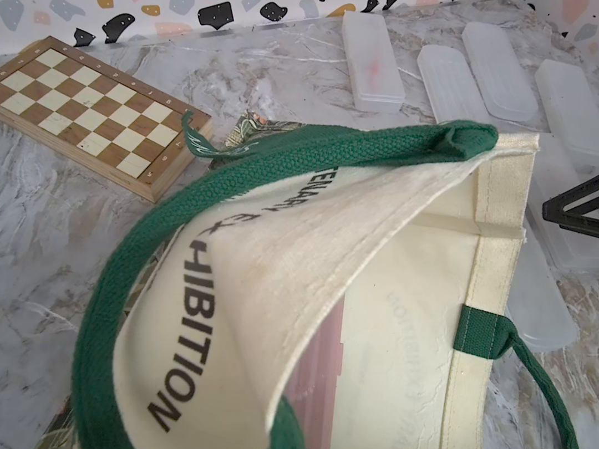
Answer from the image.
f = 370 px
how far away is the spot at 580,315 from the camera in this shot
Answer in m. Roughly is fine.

0.43 meters

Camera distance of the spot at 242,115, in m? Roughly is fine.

0.51 meters

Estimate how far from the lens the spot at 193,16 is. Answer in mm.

607 millimeters

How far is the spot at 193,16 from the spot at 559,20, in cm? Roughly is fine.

74 centimeters

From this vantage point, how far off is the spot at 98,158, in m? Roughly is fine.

0.39 meters

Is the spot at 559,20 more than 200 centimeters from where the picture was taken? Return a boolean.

false

